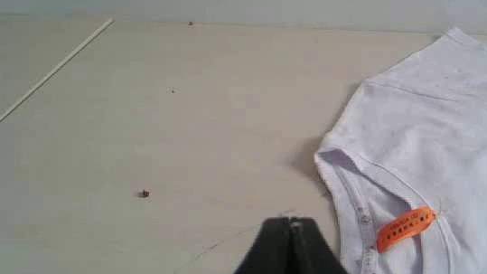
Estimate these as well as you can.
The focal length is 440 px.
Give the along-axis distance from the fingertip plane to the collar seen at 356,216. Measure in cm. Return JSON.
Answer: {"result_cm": 21.0}
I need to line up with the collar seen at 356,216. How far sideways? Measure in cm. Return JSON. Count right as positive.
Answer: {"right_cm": 5.4}
